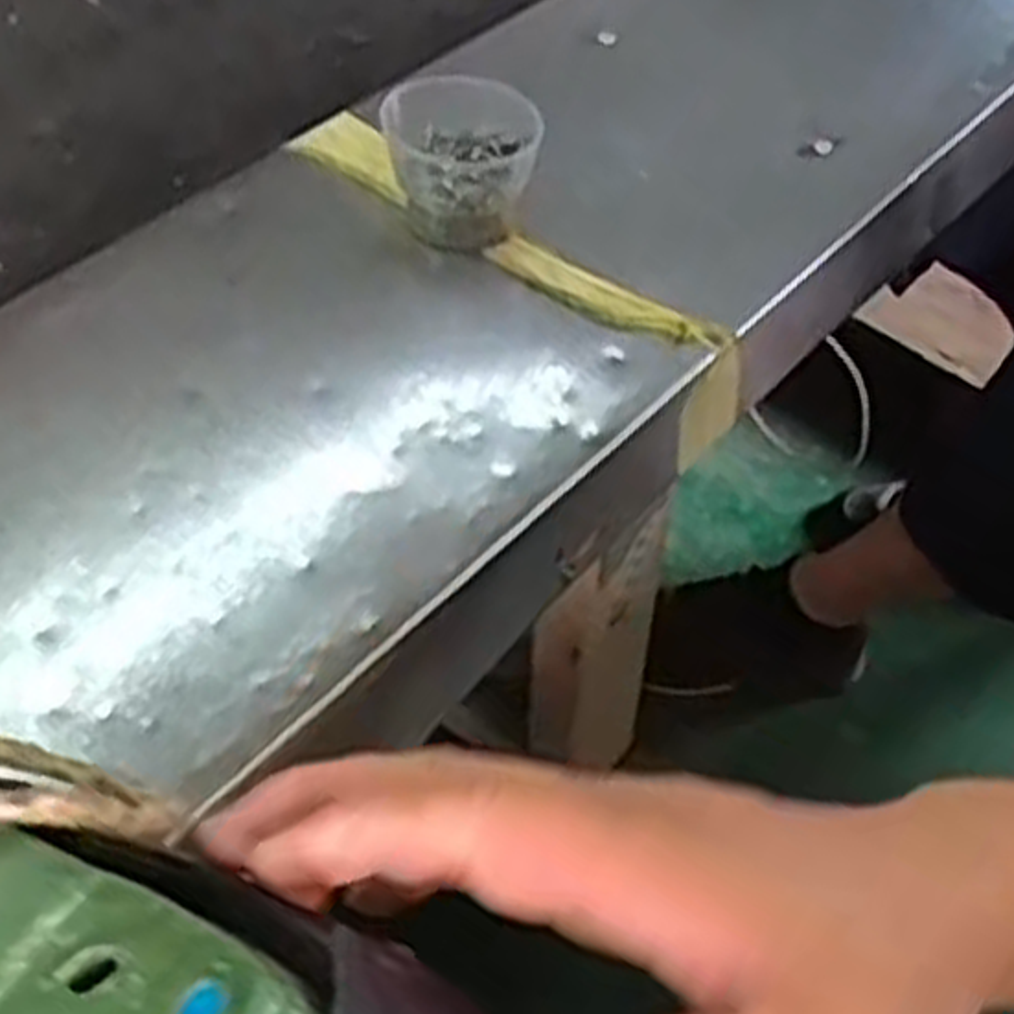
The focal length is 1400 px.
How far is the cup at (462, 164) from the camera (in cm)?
58.2
